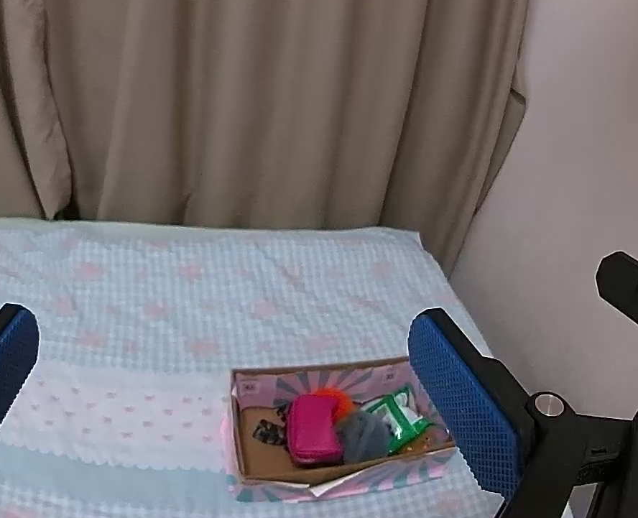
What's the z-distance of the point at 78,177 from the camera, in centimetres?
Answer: 87.8 cm
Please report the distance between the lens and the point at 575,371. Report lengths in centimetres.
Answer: 84.2 cm
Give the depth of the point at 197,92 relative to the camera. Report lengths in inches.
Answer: 33.4 in
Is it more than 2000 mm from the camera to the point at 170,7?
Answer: no
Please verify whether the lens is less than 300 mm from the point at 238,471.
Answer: no
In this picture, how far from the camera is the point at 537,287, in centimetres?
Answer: 97.1 cm
